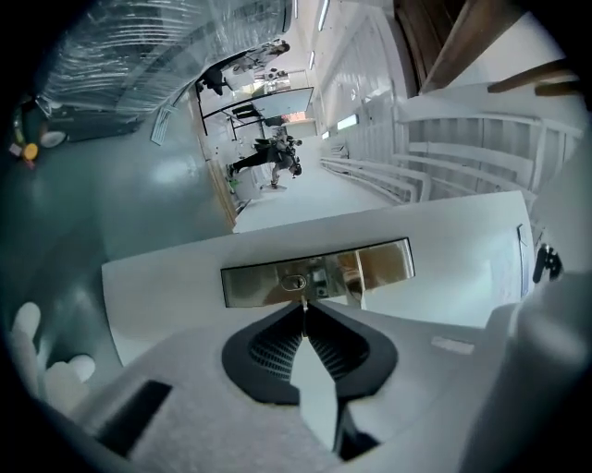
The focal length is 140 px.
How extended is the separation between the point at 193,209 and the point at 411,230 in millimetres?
1649

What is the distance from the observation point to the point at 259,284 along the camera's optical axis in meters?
0.193

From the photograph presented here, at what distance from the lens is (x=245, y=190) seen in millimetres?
2649

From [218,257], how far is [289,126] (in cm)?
492.9

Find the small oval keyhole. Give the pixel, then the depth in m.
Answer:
(293, 281), 0.192 m

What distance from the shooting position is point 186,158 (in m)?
1.110

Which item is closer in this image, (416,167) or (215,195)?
(416,167)

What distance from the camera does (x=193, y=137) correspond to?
120.7 centimetres

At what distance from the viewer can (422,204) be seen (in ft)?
0.690

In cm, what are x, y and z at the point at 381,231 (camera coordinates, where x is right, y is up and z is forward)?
(13.6, 0.6, 20.3)

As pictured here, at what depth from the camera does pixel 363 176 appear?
8.519 ft

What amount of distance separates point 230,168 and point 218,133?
72.0cm

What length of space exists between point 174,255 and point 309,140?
4.728 metres

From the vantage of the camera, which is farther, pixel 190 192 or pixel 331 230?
pixel 190 192

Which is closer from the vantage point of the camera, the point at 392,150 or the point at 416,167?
the point at 416,167

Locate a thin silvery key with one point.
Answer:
[303, 304]

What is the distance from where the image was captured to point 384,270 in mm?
189

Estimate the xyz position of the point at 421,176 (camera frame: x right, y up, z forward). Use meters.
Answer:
(1.364, 0.638, 1.156)

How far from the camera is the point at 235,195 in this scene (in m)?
2.667

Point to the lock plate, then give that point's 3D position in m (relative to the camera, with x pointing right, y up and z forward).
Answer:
(371,265), at (0.112, -0.046, 0.191)
